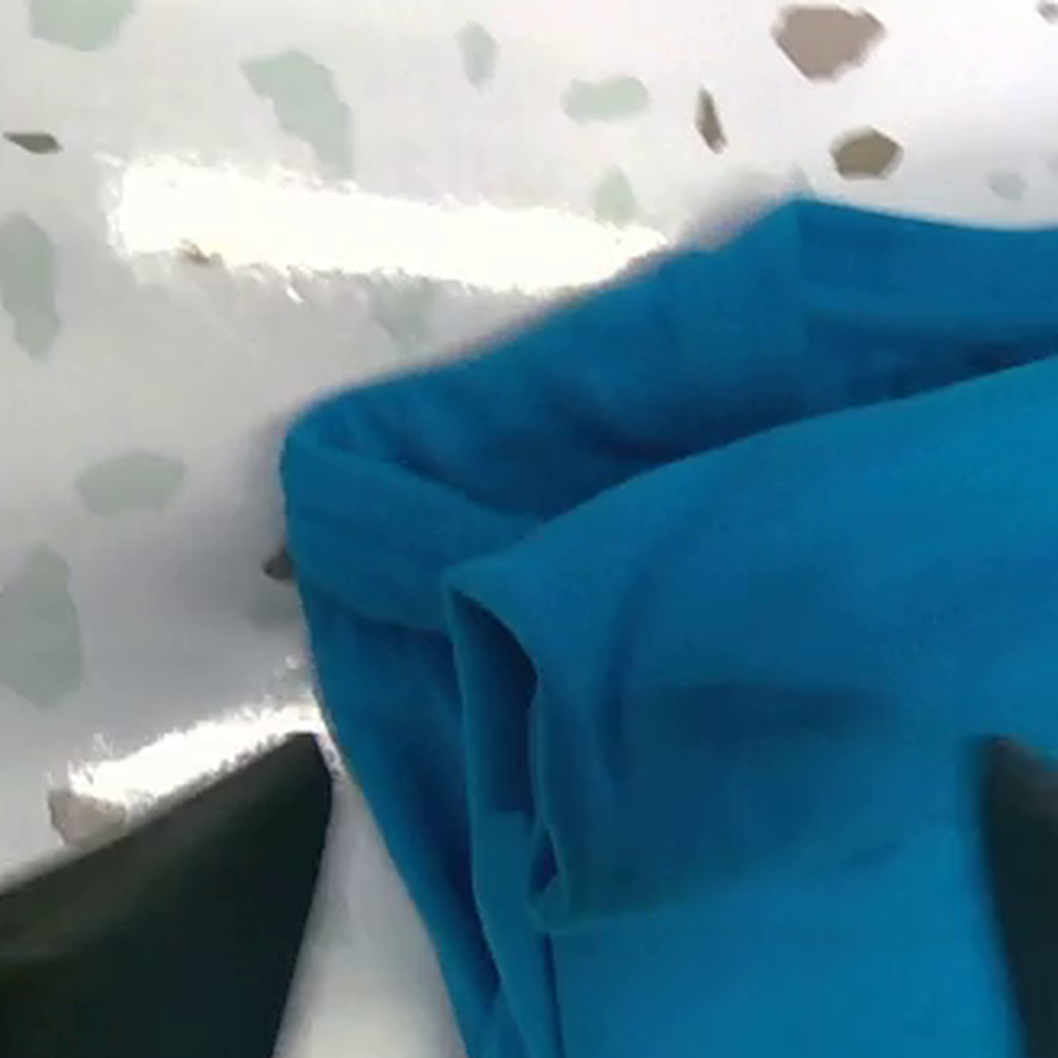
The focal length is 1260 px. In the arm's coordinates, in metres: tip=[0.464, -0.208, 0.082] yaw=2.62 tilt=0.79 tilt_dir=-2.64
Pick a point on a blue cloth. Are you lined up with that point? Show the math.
Blue cloth: at (680, 580)
Spot straight below the gripper: (626, 741)
Error right in the image ~ 0.008 m
Error up in the image ~ 0.020 m
Image right, in the arm's axes = (cos(yaw), sin(yaw)) = (cos(2.62), sin(2.62)) = (-0.867, 0.498)
Image up, in the arm's axes = (-sin(yaw), cos(yaw)) = (-0.498, -0.867)
Move = error right * image right + error up * image up = 0.008 * (-0.867, 0.498) + 0.020 * (-0.498, -0.867) = (-0.017, -0.013) m
Goal = tip + move = (0.464, -0.208) + (-0.017, -0.013) = (0.447, -0.221) m
Length of the move = sqrt((-0.017)**2 + (-0.013)**2) = 0.021 m
Lined up (within 0.02 m)? 0.021 >= 0.02, so no
